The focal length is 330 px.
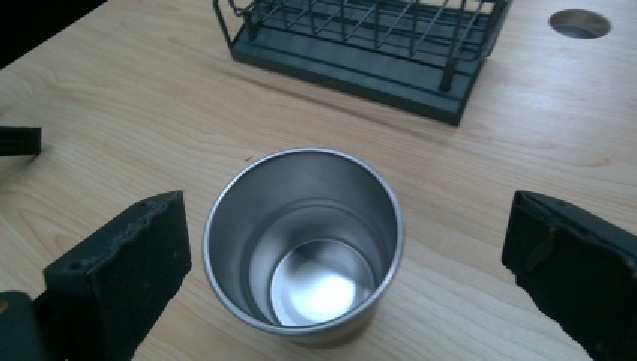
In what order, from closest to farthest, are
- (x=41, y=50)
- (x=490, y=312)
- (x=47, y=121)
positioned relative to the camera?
(x=490, y=312)
(x=47, y=121)
(x=41, y=50)

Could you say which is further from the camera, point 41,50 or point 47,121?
point 41,50

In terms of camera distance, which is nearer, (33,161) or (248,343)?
(248,343)

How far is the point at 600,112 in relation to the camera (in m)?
0.244

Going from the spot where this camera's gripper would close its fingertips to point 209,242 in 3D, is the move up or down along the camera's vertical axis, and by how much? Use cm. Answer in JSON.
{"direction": "down", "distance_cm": 2.0}

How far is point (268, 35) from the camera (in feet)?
1.037

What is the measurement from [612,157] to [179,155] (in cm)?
32.0

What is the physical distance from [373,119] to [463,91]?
0.070 meters

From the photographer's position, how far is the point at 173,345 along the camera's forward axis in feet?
0.615

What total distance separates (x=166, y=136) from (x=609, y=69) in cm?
37.6

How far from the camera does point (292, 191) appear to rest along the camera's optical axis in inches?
6.60

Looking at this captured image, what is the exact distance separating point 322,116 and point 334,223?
12.0 cm

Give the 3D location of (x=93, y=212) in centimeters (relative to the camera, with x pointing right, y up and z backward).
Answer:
(-17.2, -2.5, -24.8)

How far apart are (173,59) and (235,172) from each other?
0.182m

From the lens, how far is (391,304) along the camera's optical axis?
0.611 feet

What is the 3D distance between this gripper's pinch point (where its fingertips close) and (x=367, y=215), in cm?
5.3

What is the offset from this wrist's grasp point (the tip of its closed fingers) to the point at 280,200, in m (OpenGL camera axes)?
(-0.028, -0.004, -0.057)

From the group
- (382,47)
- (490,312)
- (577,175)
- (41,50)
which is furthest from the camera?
(41,50)

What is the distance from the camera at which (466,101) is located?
9.56 inches

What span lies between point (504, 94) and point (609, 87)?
0.078 metres

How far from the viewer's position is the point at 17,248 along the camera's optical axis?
9.37 inches

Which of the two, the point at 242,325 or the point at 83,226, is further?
the point at 83,226

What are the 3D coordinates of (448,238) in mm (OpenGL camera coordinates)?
(82, -36, -204)

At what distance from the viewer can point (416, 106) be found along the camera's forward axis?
0.845 ft

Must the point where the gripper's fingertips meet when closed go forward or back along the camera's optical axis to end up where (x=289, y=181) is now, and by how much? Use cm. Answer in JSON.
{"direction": "forward", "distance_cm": 5.0}

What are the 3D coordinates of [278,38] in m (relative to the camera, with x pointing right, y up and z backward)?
(-0.038, 0.136, -0.312)

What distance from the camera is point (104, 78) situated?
13.61 inches
